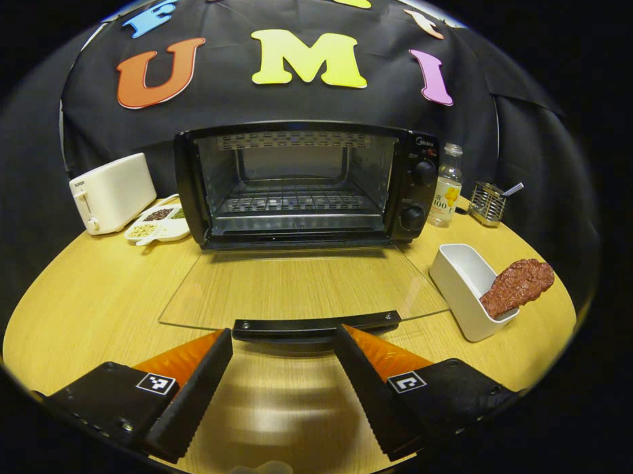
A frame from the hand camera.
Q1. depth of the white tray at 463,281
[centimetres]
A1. ~18.0cm.

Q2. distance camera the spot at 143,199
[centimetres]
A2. ~39.6cm.

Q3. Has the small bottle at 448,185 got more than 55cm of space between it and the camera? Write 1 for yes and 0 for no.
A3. 0

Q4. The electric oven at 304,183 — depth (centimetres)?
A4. ~42.3cm.

